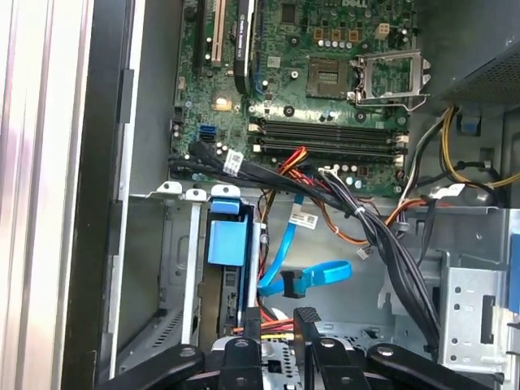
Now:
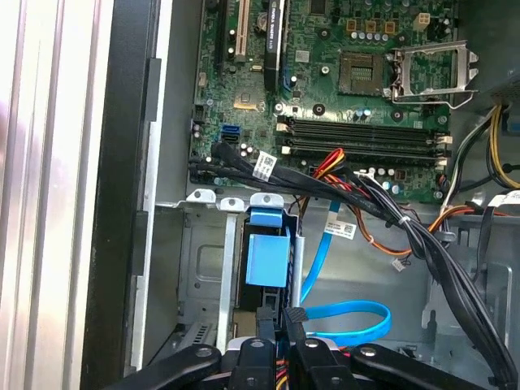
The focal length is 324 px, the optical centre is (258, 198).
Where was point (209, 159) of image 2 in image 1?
[187, 157]
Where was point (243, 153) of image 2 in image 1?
[218, 152]
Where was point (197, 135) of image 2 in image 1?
[176, 134]
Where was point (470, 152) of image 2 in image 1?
[425, 150]
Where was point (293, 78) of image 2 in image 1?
[265, 82]
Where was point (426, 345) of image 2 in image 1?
[387, 327]
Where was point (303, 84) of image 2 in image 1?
[275, 87]
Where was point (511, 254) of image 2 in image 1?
[452, 241]
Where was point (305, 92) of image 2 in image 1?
[276, 95]
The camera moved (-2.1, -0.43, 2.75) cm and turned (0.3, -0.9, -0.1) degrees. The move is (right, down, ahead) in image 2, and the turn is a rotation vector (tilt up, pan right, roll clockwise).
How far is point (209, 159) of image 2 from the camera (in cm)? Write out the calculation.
Match in image 1: (187, 157)
Lens distortion: small
Without the rotation = (187, 157) rotated by (-0.3, 0.9, 0.1) degrees = (192, 159)
Parallax in x = 192 − 209 = -17 px
Pixels from centre = 192 − 258 = -66 px
Depth = (focal length × move right − pixels from centre × move ahead) / parallax = (324 × (-2.1) − (-66) × 2.75) / (-17) = (-680.4 − (-181.5)) / (-17) = -498.9 / (-17) = 29.3 cm
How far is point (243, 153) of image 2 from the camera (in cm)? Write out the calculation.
Match in image 1: (218, 152)
Lens distortion: small
Without the rotation = (218, 152) rotated by (-0.3, 0.9, 0.1) degrees = (223, 154)
Parallax in x = 223 − 243 = -20 px
Pixels from centre = 223 − 258 = -35 px
Depth = (focal length × move right − pixels from centre × move ahead) / parallax = (324 × (-2.1) − (-35) × 2.75) / (-20) = (-680.4 − (-96.25)) / (-20) = -584.15 / (-20) = 29.2 cm
